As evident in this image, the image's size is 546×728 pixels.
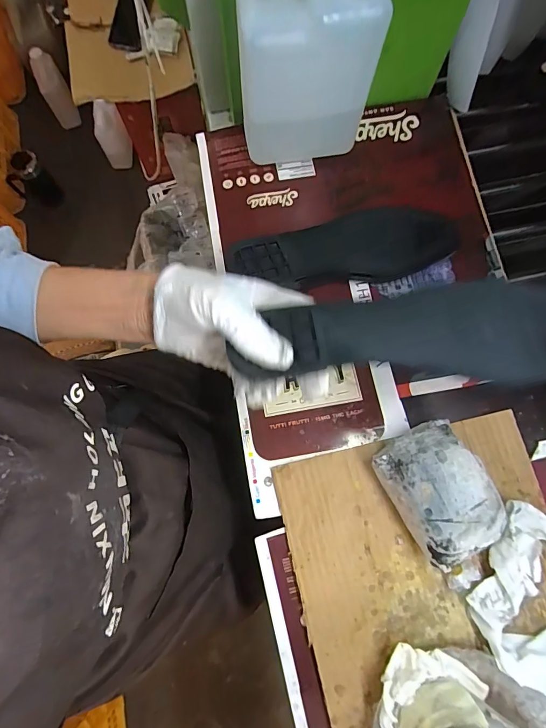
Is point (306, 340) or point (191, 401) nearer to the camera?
point (306, 340)

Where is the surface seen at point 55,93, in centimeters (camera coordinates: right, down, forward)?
(-76.0, -94.3, 137.3)

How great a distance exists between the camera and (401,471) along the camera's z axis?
34.3 centimetres

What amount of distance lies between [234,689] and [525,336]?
4.021ft

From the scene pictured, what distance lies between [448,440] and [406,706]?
0.224 m

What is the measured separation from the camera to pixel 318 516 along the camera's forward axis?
14.98 inches

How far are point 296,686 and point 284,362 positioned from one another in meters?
0.321

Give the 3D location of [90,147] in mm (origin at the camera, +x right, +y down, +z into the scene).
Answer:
(-707, -838, 1520)

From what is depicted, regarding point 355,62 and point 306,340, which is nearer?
point 306,340

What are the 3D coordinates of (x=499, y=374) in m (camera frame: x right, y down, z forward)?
(0.146, 0.007, 0.253)

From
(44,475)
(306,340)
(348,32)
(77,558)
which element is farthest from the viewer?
(348,32)

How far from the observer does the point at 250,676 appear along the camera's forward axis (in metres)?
1.057

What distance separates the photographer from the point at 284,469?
39.3 centimetres

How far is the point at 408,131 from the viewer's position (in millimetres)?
505

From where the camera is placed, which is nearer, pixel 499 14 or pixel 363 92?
pixel 363 92

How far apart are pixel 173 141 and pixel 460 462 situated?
1231 mm

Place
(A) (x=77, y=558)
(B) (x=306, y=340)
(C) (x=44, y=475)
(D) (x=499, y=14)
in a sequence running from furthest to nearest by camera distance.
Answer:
(D) (x=499, y=14) → (B) (x=306, y=340) → (A) (x=77, y=558) → (C) (x=44, y=475)

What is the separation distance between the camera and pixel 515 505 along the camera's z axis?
359 mm

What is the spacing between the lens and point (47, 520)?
0.590 ft

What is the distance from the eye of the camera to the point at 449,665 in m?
0.343

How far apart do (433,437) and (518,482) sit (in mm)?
117

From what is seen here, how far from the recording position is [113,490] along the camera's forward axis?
0.879 ft

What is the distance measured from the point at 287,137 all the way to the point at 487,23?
0.254 m
